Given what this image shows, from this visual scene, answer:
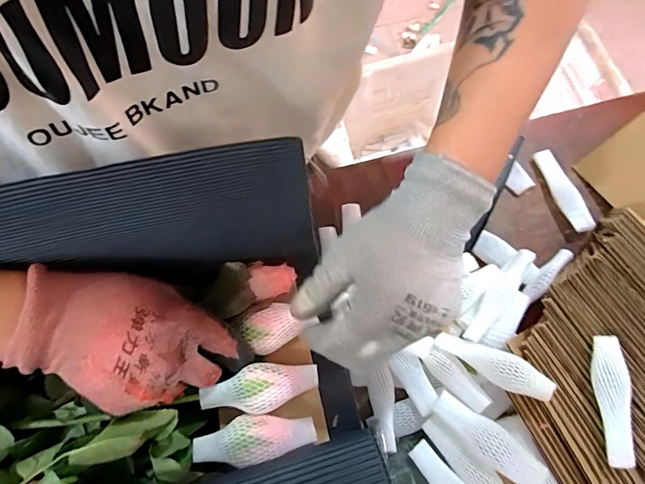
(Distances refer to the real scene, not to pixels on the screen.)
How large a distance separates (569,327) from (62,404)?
396 mm

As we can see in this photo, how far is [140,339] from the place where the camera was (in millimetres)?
250

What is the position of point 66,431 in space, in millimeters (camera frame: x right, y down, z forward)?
(-187, 138, 307)

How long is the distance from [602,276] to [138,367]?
361 mm

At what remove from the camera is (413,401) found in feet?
1.178

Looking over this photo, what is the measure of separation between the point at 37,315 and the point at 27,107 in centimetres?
11.6

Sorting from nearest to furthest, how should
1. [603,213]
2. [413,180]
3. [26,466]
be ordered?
[413,180] → [26,466] → [603,213]

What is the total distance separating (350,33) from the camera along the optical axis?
0.236 meters

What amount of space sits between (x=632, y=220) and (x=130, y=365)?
1.331 ft

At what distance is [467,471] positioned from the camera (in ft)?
1.084

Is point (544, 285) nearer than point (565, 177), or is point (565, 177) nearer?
point (544, 285)

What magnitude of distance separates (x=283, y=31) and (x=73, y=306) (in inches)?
7.52

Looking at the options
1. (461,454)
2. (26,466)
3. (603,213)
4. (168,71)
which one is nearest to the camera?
(168,71)

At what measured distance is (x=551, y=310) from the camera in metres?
0.351

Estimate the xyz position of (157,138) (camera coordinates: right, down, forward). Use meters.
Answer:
(-0.089, -0.056, 0.225)

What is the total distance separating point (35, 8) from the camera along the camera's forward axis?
0.154m

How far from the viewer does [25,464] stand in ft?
0.902

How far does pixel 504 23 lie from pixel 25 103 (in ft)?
0.837

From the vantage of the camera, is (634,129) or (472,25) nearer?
(472,25)

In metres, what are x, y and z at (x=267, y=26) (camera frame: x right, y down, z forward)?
(-0.025, -0.099, 0.192)

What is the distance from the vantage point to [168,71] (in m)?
0.196

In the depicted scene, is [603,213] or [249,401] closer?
[249,401]

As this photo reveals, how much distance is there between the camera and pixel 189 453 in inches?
11.10
